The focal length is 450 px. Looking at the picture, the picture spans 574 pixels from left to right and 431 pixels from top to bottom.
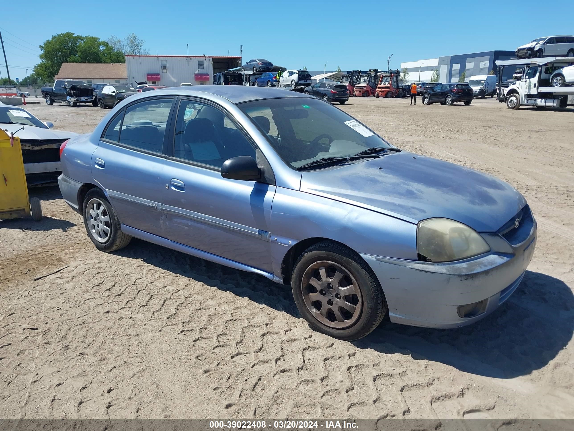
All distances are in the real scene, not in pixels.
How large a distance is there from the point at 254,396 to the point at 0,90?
193 feet

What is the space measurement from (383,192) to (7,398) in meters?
2.67

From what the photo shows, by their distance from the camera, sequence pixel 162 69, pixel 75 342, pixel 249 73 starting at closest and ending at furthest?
pixel 75 342 < pixel 249 73 < pixel 162 69

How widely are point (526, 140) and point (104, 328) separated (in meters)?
13.0

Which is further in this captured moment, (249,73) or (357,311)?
(249,73)

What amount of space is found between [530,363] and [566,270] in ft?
6.00

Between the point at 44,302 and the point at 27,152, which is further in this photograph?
the point at 27,152

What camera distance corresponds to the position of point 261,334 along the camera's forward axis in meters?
3.29

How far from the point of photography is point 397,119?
64.7ft

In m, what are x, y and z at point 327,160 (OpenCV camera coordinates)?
(0.32, -0.44, 3.55)

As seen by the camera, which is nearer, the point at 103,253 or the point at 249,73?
the point at 103,253

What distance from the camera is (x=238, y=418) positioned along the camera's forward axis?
2498 millimetres

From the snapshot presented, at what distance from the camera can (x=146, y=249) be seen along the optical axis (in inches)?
196

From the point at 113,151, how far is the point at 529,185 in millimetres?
6709

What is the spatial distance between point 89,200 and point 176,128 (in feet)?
4.97

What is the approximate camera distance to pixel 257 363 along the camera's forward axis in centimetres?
296

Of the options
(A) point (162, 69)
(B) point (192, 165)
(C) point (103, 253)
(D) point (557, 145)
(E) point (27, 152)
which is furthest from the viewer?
(A) point (162, 69)

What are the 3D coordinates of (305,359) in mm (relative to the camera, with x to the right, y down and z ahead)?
(127, 968, 3004)

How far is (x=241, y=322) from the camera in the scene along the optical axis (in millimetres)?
3457

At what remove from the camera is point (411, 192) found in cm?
304

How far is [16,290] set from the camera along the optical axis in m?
4.06

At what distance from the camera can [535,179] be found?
8.06 metres

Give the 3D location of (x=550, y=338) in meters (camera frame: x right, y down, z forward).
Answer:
(1.89, 0.88, 3.19)
